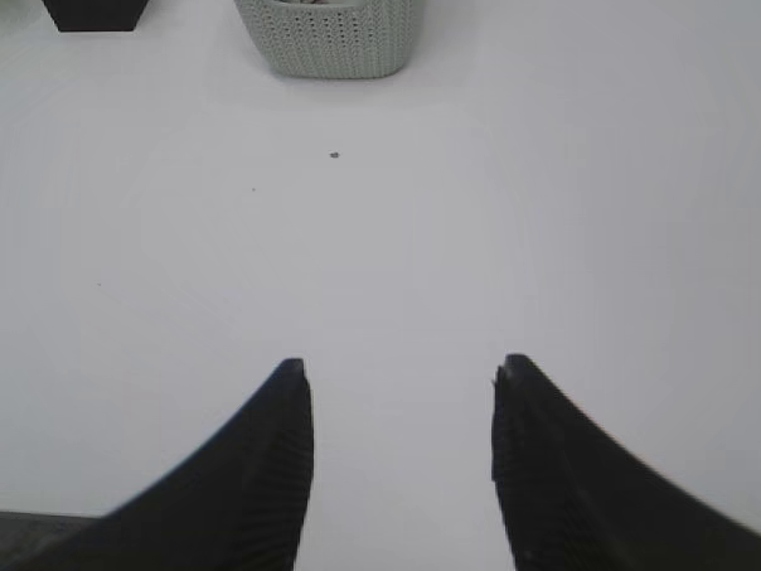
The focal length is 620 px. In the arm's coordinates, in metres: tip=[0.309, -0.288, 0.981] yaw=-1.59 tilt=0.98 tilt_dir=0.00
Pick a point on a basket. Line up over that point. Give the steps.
Basket: pixel (330, 18)
Going straight down, the gripper lands at: (409, 526)
Gap right in the image ≈ -0.050 m
Gap up in the image ≈ 0.338 m
Image right, in the arm's axes = (cos(yaw), sin(yaw)) = (cos(-1.59), sin(-1.59)) = (-0.019, -1.000)
Image up, in the arm's axes = (-sin(yaw), cos(yaw)) = (1.000, -0.019)
Move = gap right × image right + gap up × image up = -0.050 × (-0.019, -1.000) + 0.338 × (1.000, -0.019) = (0.339, 0.044) m
New position = tip + move = (0.309, -0.288) + (0.339, 0.044) = (0.648, -0.244) m
Length of the move = √(0.339² + 0.044²) = 0.342 m
Lined up before moving (within 0.02 m)? 0.342 ≥ 0.02, so no
